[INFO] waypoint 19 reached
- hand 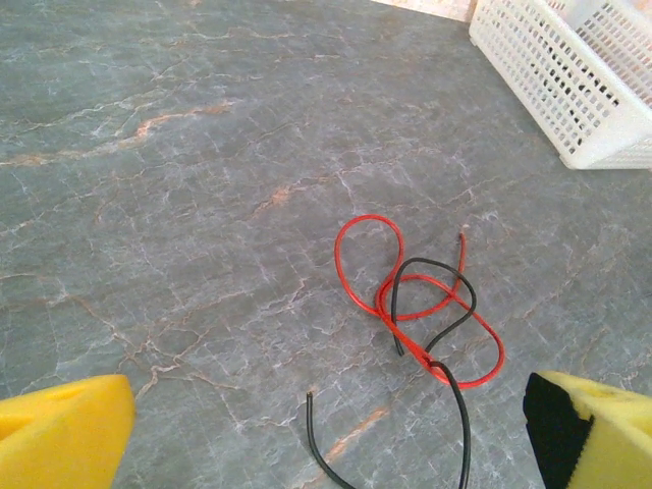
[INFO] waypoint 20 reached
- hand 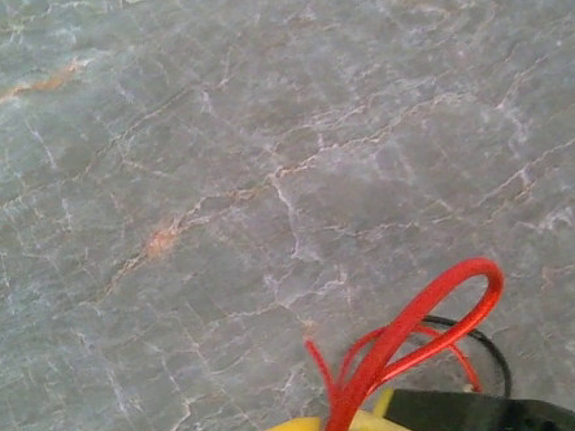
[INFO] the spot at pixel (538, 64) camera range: 0.313 m
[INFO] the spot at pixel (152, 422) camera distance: 0.204 m
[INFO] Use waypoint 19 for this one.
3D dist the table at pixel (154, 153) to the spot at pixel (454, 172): 0.278 m
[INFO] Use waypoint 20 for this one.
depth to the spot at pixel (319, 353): 0.223 m
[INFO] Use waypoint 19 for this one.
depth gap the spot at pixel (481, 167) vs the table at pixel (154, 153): 0.130 m
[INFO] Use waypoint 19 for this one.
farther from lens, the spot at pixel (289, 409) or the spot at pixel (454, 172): The spot at pixel (454, 172)
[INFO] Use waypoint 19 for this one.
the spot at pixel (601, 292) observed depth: 0.375 m
